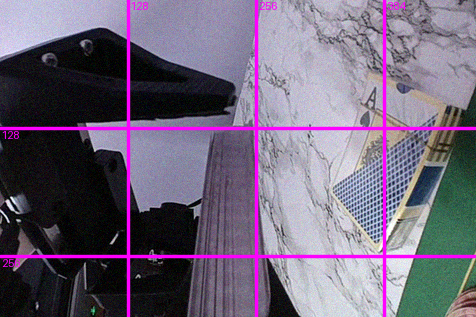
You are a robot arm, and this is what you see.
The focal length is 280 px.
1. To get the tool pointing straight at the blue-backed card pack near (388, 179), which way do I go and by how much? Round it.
9cm to the right, 0cm up
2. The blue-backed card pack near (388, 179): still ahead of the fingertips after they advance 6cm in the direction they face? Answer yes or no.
No
